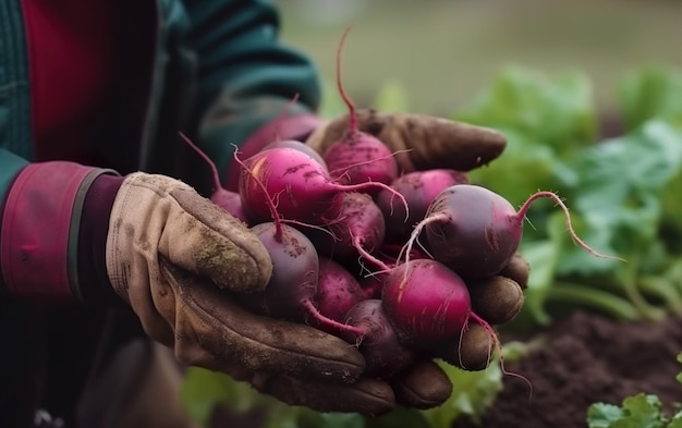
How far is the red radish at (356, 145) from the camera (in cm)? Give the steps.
Edge pixels: (341, 37), (391, 184)
Actual size ≈ 8.7 cm
Size in pixels = √((391 - 341)² + (184 - 37)²) = 155 px
Focal length ≈ 1900 px
Distance = focal length · actual size / size in pixels = 1900 · 8.7 / 155 = 106.6 cm
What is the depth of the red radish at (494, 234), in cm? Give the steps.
Edge pixels: (408, 239), (620, 258)
Actual size ≈ 11.0 cm
Size in pixels = √((620 - 408)² + (258 - 239)²) = 213 px
Distance = focal length · actual size / size in pixels = 1900 · 11.0 / 213 = 98.1 cm
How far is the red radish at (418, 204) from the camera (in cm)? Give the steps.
Edge pixels: (387, 240), (462, 172)
Actual size ≈ 5.5 cm
Size in pixels = √((462 - 387)² + (240 - 172)²) = 101 px
Distance = focal length · actual size / size in pixels = 1900 · 5.5 / 101 = 103.5 cm
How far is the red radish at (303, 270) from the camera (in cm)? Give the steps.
Edge pixels: (251, 228), (364, 335)
Actual size ≈ 8.0 cm
Size in pixels = √((364 - 251)² + (335 - 228)²) = 156 px
Distance = focal length · actual size / size in pixels = 1900 · 8.0 / 156 = 97.4 cm
